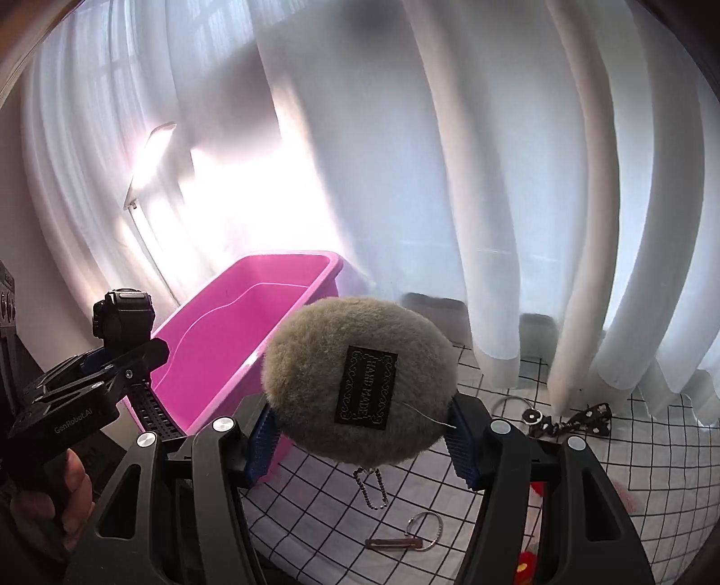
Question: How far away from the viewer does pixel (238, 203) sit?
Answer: About 44.2 cm from the camera.

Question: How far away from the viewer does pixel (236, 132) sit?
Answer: About 36.7 cm from the camera.

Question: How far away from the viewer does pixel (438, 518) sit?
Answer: About 24.9 cm from the camera.

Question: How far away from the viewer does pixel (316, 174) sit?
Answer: About 29.7 cm from the camera.

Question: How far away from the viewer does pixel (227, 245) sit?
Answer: About 47.4 cm from the camera.

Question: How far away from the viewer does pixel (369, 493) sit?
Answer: About 29.7 cm from the camera.

